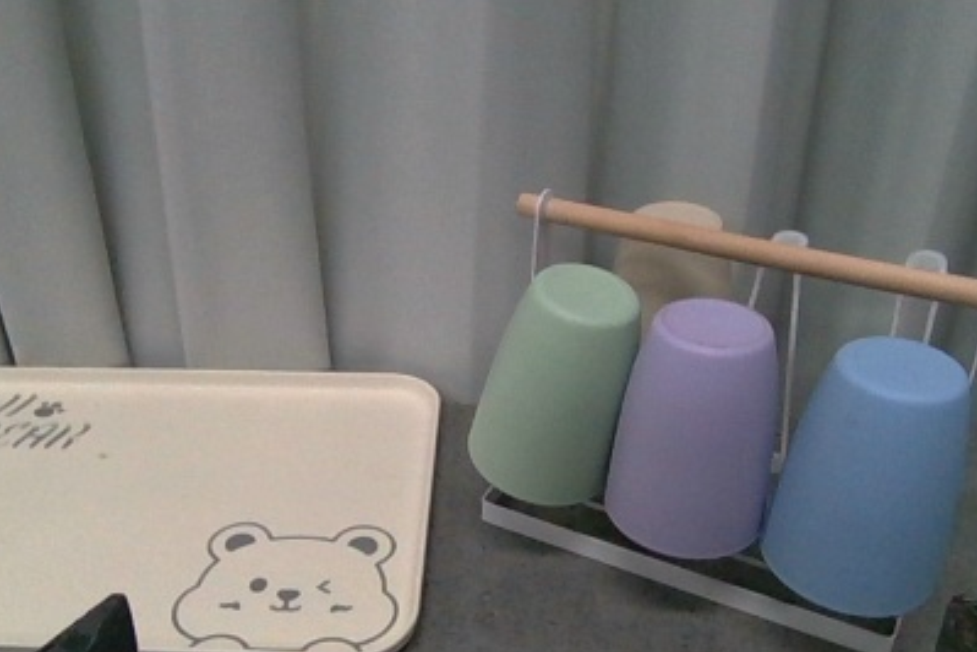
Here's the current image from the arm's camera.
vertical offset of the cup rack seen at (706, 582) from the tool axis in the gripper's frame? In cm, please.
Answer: Down: 26.5 cm
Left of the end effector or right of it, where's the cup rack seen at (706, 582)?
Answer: Right
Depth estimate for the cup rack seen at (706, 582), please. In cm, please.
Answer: Approx. 50.6 cm
